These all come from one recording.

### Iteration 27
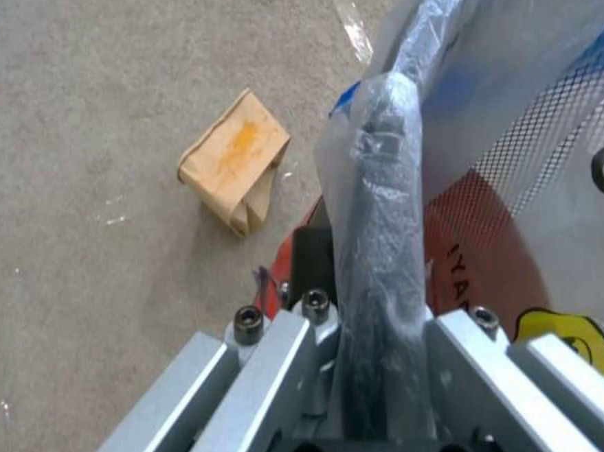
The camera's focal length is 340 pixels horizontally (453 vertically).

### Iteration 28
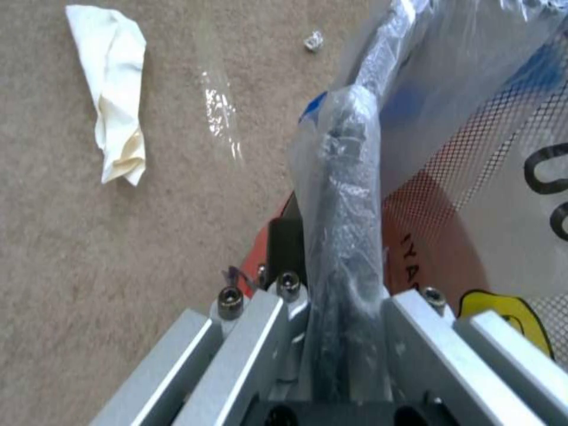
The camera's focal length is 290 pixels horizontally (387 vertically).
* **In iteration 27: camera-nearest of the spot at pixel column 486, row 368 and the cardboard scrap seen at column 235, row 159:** The spot at pixel column 486, row 368.
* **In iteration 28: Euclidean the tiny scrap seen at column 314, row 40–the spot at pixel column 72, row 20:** 36.7cm.
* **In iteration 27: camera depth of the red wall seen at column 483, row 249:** 20.5cm.
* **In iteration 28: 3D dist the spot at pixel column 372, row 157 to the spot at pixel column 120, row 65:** 40.3cm.
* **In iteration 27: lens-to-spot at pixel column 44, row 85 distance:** 47.0cm.
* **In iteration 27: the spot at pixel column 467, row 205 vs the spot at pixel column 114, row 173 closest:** The spot at pixel column 467, row 205.
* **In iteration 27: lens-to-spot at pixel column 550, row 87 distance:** 16.2cm.
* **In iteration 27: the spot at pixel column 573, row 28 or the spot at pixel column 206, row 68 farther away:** The spot at pixel column 206, row 68.
